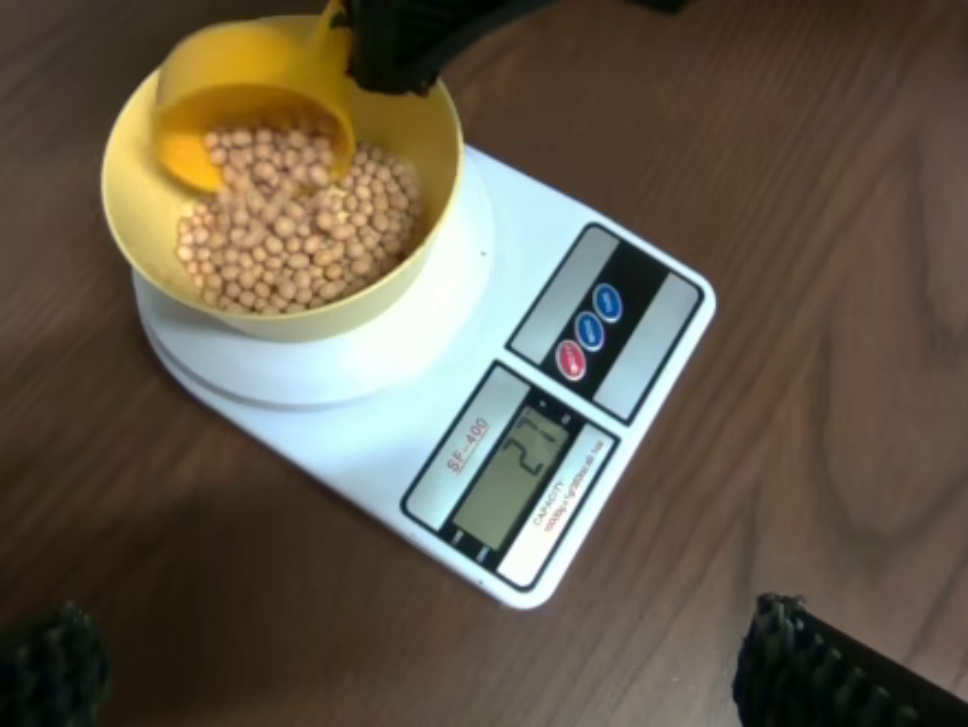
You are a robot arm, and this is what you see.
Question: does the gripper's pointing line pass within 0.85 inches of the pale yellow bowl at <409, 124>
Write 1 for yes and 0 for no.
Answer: 0

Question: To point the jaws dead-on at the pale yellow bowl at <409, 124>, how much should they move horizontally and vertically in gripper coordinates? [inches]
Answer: left by 0.2, then up by 1.9

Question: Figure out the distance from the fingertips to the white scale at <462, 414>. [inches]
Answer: 6.7

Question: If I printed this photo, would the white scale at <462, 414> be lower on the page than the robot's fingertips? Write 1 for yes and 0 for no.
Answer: 0

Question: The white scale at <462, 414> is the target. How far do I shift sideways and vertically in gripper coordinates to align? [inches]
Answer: right by 0.5, then down by 2.0

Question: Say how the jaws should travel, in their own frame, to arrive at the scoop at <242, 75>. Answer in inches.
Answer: left by 2.5, then up by 2.5, then forward by 8.0

